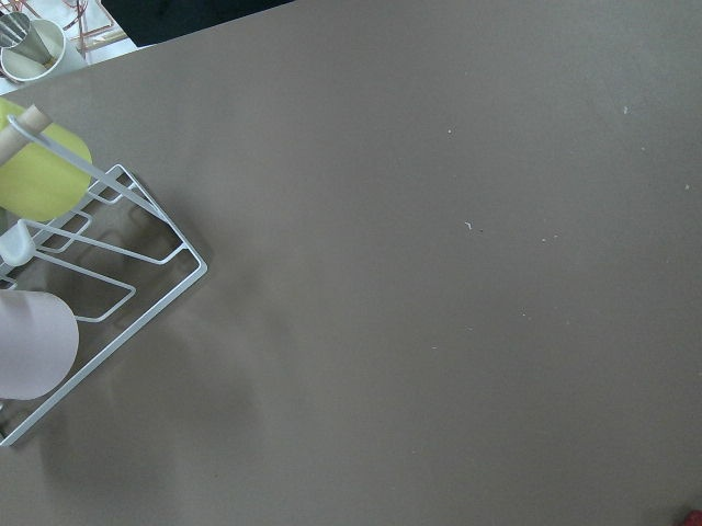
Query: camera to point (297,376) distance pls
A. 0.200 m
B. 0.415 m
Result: B.
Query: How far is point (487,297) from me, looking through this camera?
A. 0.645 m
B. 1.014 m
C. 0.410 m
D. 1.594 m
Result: C.
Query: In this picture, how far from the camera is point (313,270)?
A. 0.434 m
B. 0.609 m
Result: A.
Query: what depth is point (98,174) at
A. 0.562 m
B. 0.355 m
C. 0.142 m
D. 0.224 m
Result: B.
